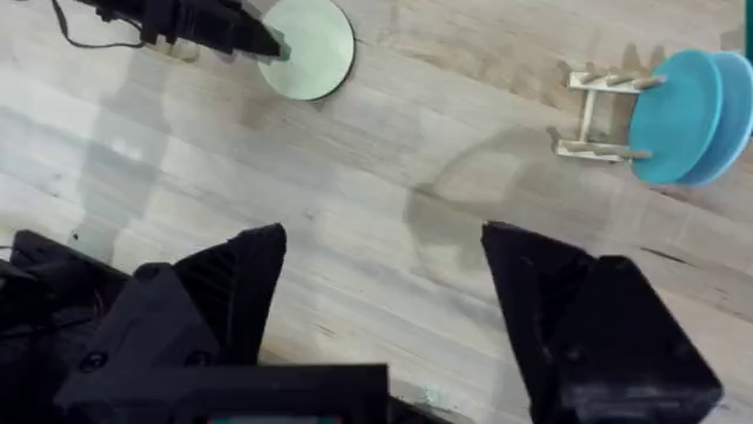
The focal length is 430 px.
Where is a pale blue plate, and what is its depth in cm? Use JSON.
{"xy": [678, 106], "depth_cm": 36.3}
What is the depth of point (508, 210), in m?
0.471
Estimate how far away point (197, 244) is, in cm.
54.8
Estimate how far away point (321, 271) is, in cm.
52.1
